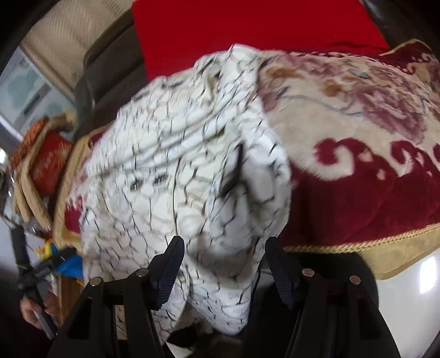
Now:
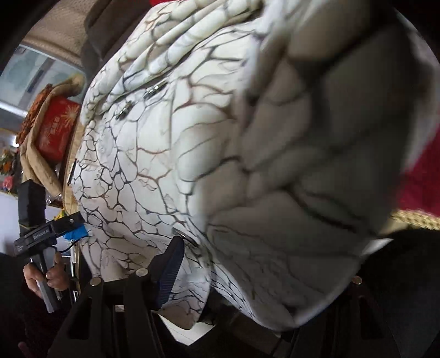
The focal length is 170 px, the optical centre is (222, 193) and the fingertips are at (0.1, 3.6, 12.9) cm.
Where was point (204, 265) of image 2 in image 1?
[185, 288]
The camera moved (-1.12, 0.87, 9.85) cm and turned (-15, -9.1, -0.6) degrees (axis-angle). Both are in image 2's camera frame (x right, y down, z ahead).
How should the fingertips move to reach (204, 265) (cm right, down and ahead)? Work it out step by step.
Same point in image 1: (185, 288)
Lens distortion: too large to triangulate
Depth: about 12.1 cm
Right of the camera: about -1.4 cm
Down from the camera: about 5.5 cm
From the fingertips = (right, down, depth) - fingertips = (-1.4, 5.5, 12.1) - (0.1, 3.6, 12.9) = (-1.5, 1.9, -0.8) cm
Would the fingertips close on that exact spot? maybe
